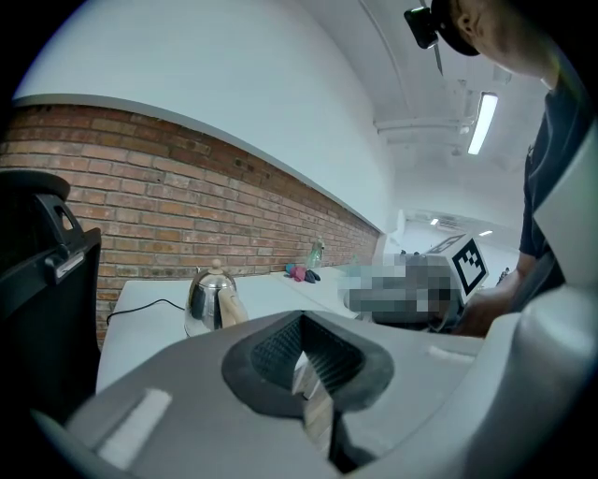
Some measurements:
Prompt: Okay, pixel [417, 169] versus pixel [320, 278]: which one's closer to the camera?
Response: pixel [320, 278]

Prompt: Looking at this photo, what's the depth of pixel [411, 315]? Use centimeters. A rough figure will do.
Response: approximately 13 cm

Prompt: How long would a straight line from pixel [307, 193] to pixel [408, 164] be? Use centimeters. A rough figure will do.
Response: approximately 342 cm

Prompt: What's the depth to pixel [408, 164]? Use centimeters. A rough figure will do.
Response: approximately 277 cm

